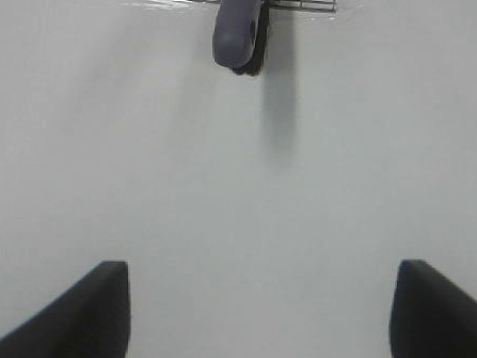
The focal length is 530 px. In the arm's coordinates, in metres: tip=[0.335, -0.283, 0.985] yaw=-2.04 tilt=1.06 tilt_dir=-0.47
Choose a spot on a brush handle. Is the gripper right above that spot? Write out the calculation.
Brush handle: pixel (234, 40)
Spot straight below the gripper: below the picture
Offset right in the picture ≈ -0.012 m
Offset up in the picture ≈ 0.227 m
Picture right, in the arm's axes = (cos(yaw), sin(yaw)) = (cos(-2.04), sin(-2.04)) = (-0.452, -0.892)
Picture up, in the arm's axes = (-sin(yaw), cos(yaw)) = (0.892, -0.452)
Move = offset right × picture right + offset up × picture up = -0.012 × (-0.452, -0.892) + 0.227 × (0.892, -0.452) = (0.208, -0.092) m
Goal = tip + move = (0.335, -0.283) + (0.208, -0.092) = (0.543, -0.375) m
Length of the move = √(0.208² + (-0.092)²) = 0.227 m
Lined up (within 0.02 m)? 0.227 ≥ 0.02, so no
